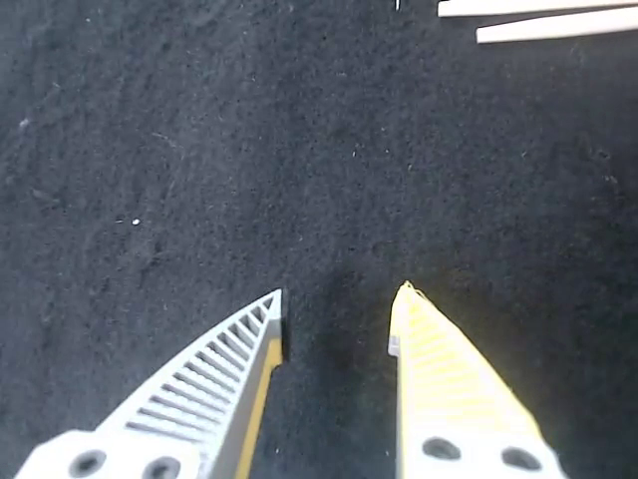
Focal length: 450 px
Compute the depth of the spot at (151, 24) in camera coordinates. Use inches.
Around 6.5 inches.
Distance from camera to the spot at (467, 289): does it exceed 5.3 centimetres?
Yes.
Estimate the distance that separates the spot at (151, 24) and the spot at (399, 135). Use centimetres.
Around 9.9 centimetres.
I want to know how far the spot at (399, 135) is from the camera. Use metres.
Around 0.141 metres.
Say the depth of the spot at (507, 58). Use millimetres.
Around 136 millimetres.
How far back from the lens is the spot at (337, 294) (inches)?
Around 5.5 inches.
